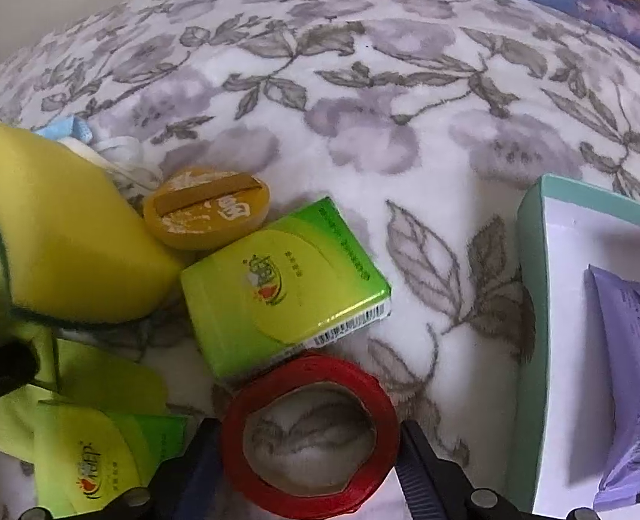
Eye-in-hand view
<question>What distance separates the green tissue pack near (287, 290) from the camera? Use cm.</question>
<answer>That's 11.8 centimetres.</answer>
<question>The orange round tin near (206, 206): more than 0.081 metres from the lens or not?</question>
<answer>yes</answer>
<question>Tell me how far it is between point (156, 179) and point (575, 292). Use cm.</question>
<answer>Around 20.9 centimetres, point to point.</answer>
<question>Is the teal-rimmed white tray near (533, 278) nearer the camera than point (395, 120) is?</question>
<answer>yes</answer>
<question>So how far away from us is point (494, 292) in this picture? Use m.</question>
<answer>It's 0.136 metres away.</answer>
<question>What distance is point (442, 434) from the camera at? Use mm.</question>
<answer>Roughly 114 millimetres from the viewpoint.</answer>
